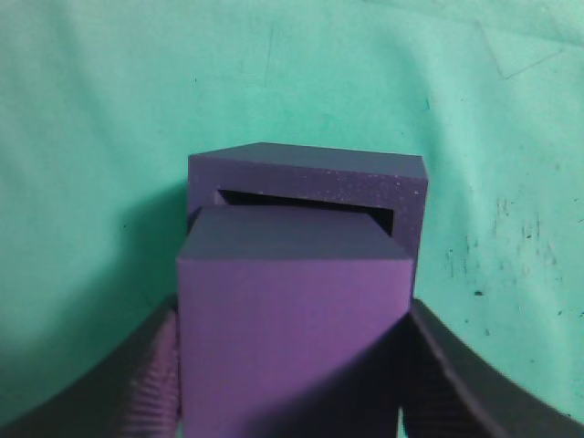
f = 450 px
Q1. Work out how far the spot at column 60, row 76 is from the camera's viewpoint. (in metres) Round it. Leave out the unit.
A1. 0.24

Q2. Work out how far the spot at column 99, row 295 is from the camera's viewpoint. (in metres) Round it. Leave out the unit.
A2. 0.26

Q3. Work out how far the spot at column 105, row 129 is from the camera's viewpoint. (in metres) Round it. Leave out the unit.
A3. 0.24

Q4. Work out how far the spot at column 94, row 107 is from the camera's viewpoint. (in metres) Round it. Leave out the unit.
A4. 0.24

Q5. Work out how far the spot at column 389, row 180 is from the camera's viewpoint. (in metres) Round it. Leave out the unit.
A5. 0.14

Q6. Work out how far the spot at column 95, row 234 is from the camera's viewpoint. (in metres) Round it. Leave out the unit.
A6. 0.25

